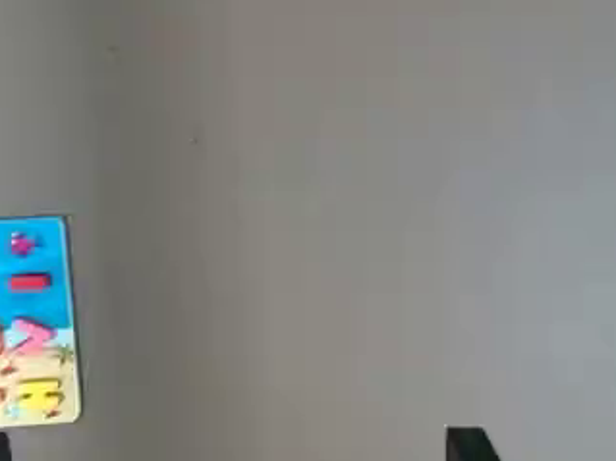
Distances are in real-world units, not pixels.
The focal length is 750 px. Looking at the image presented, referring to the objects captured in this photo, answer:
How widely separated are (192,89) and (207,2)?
0.238 ft

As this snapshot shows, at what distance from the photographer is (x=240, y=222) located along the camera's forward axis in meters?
0.63

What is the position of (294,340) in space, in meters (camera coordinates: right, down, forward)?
(-0.012, 0.093, 0.650)

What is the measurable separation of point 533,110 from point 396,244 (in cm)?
16.1

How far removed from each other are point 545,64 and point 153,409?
44.5cm

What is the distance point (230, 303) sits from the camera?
0.64 m

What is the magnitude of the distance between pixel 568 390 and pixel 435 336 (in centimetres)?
12.9

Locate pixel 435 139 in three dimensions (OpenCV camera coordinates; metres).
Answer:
(0.107, -0.077, 0.632)

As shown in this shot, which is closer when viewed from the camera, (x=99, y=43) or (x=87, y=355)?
(x=99, y=43)

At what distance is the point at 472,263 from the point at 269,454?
0.792 feet

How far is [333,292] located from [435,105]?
181mm

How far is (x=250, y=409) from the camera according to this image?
65.7 cm

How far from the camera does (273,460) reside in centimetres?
66.6

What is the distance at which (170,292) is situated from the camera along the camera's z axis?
25.08 inches

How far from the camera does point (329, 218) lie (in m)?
0.64

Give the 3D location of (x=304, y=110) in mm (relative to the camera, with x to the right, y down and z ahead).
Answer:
(-3, -100, 621)

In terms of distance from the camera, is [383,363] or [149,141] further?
[383,363]

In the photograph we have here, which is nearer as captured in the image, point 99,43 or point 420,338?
point 99,43

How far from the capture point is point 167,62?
1.990ft

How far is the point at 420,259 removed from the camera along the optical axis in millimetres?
647

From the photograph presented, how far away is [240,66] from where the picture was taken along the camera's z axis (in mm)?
611
